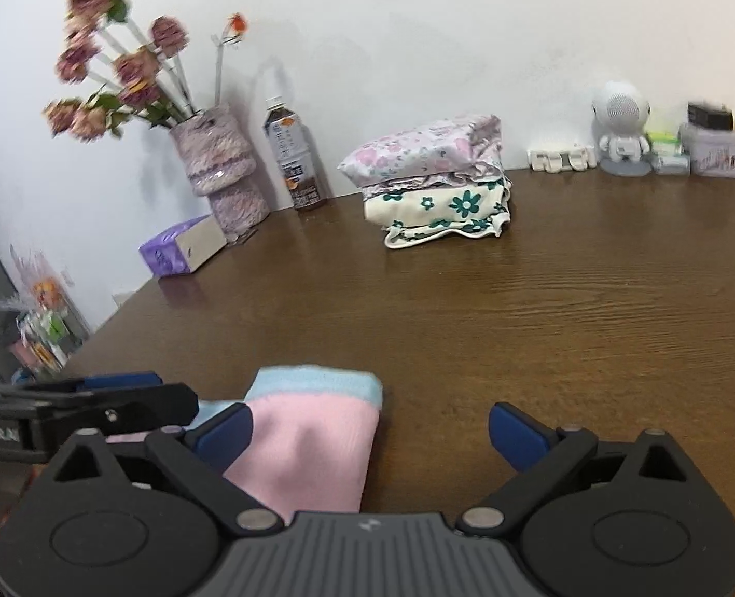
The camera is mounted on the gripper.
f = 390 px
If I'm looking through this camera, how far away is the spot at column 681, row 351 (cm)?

Estimated at 19.4 cm.

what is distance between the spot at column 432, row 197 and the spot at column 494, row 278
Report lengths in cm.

It comes to 12.7 cm.

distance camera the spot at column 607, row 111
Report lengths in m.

Estimated at 0.408 m.

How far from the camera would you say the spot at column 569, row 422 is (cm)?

19.0 cm from the camera.

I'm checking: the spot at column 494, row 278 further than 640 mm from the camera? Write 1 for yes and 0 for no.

0

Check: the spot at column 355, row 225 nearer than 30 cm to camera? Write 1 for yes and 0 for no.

0

